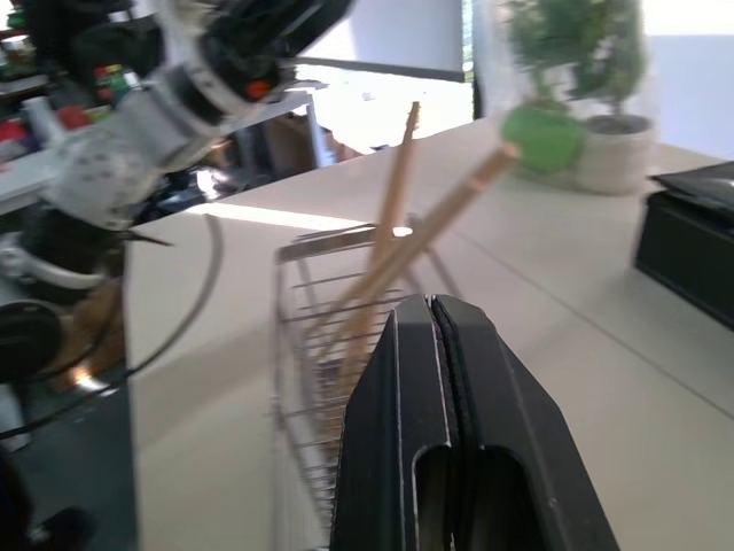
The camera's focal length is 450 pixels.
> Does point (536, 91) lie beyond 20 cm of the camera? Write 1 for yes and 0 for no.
1
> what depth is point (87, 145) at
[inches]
11.0 in.
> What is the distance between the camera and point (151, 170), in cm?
It's about 29.3 cm away.
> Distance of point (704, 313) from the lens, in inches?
It's about 15.7 in away.
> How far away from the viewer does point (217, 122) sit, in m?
0.280 m, roughly.
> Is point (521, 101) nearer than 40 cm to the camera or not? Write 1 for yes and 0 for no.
0
